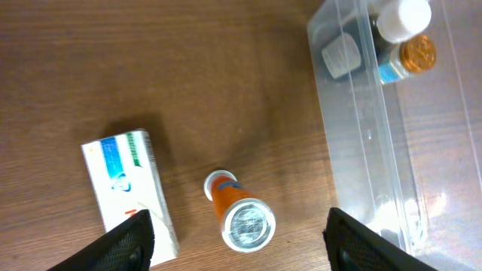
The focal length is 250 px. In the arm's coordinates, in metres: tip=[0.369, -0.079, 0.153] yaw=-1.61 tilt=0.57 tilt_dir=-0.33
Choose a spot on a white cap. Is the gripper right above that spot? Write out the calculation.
White cap: pixel (405, 14)
Where the gripper would land: (228, 207)
Offset right in the picture ≈ 0.133 m
Offset up in the picture ≈ 0.132 m
Picture right, in the arm's axes = (cos(yaw), sin(yaw)) = (cos(-1.61), sin(-1.61)) = (-0.039, -0.999)
Picture up, in the arm's axes = (-sin(yaw), cos(yaw)) = (0.999, -0.039)
Move = offset right · picture right + offset up · picture up = 0.133 · (-0.039, -0.999) + 0.132 · (0.999, -0.039) = (0.127, -0.138) m
Goal = tip + move = (0.369, -0.079) + (0.127, -0.138) = (0.496, -0.217) m
Length of the move = √(0.127² + (-0.138)²) = 0.188 m
Lined up (within 0.02 m)? 0.188 ≥ 0.02, so no
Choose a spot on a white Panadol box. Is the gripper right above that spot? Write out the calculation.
White Panadol box: pixel (119, 154)
Where the gripper would land: (228, 207)
Offset right in the picture ≈ -0.085 m
Offset up in the picture ≈ 0.027 m
Picture right, in the arm's axes = (cos(yaw), sin(yaw)) = (cos(-1.61), sin(-1.61)) = (-0.039, -0.999)
Picture up, in the arm's axes = (-sin(yaw), cos(yaw)) = (0.999, -0.039)
Move = offset right · picture right + offset up · picture up = -0.085 · (-0.039, -0.999) + 0.027 · (0.999, -0.039) = (0.030, 0.084) m
Goal = tip + move = (0.369, -0.079) + (0.030, 0.084) = (0.399, 0.005) m
Length of the move = √(0.030² + 0.084²) = 0.089 m
Lined up (within 0.02 m)? 0.089 ≥ 0.02, so no
